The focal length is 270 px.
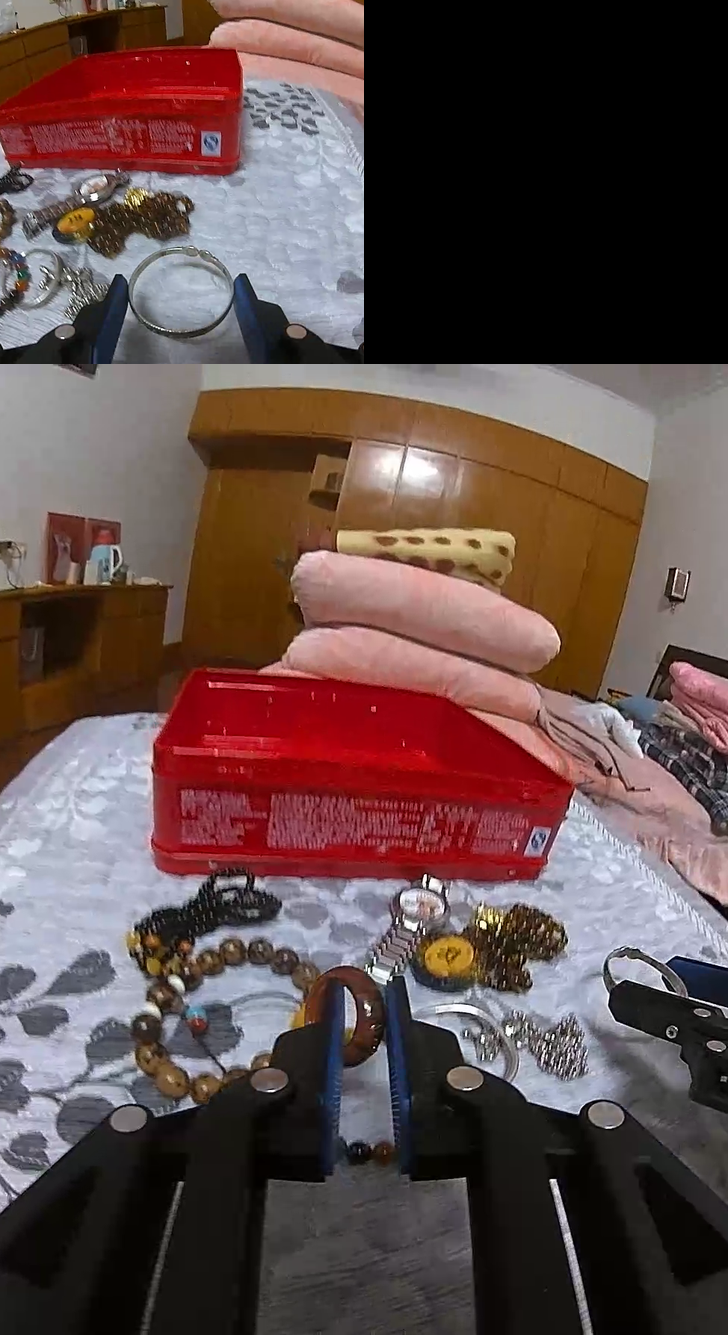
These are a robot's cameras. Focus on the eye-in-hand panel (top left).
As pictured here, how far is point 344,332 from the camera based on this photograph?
10.6cm

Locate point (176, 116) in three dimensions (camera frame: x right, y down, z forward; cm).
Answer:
(-0.4, -4.8, 19.3)

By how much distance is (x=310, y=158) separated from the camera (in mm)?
237

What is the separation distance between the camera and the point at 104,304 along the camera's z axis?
87mm

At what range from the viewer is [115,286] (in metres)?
0.10

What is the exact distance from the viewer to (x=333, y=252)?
151 millimetres

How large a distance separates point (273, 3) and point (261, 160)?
2.671ft

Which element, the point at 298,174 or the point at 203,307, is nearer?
the point at 203,307

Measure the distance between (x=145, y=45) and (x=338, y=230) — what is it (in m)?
2.67

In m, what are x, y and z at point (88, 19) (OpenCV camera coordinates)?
(-0.685, -1.241, 1.662)

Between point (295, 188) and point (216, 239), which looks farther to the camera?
point (295, 188)

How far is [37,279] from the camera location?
0.14 meters

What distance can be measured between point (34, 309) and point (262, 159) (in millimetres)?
215

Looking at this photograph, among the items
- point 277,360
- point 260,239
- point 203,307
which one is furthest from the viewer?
point 260,239

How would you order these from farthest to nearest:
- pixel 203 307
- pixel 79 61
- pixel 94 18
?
pixel 94 18, pixel 79 61, pixel 203 307

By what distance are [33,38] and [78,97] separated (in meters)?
1.47

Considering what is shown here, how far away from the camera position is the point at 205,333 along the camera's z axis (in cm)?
11.6

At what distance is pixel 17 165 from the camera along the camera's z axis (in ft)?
0.77

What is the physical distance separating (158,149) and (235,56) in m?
0.21

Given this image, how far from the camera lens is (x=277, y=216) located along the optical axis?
17.9 centimetres

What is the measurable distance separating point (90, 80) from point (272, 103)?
287 millimetres

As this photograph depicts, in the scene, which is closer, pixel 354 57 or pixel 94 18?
pixel 354 57

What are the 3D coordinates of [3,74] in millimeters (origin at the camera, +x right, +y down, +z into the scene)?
(-1047, -674, 1248)
